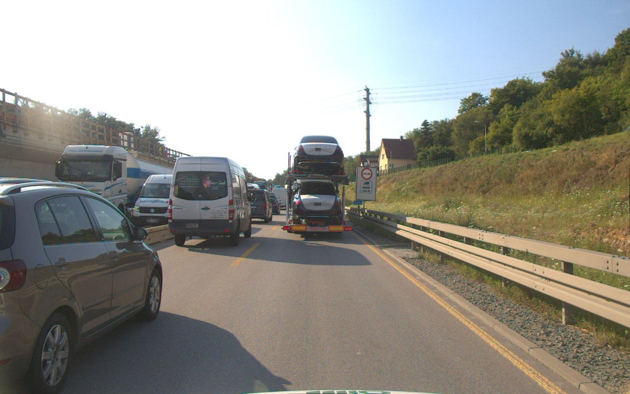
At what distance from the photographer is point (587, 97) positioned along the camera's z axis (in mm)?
72363

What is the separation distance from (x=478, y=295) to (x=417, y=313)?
1630 mm

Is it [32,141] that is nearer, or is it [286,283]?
[286,283]

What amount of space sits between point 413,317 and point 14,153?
2868 centimetres

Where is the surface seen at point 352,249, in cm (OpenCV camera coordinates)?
(98, 158, 1588)

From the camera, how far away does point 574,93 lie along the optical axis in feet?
245

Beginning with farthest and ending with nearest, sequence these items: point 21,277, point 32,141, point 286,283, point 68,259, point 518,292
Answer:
point 32,141
point 286,283
point 518,292
point 68,259
point 21,277

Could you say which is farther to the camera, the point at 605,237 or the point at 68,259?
the point at 605,237

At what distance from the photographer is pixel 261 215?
31565 millimetres

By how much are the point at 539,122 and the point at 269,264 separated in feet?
226

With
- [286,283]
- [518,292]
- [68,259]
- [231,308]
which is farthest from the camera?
[286,283]

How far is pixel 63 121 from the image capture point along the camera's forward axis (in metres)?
33.5

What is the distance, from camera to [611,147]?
39617mm

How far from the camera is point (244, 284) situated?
925 centimetres

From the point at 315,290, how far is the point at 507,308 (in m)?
3.03

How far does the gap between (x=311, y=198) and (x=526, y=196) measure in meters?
27.8

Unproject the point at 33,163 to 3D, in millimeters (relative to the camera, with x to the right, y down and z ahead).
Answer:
(-17364, -1752, 32065)

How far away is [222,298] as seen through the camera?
8155 mm

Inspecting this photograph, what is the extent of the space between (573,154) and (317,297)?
135ft

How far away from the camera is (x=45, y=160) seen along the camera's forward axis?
32894 millimetres

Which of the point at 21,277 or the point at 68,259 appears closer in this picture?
the point at 21,277

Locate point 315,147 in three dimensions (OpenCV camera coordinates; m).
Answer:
(-0.17, -1.59, 18.93)

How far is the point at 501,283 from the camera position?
8444mm
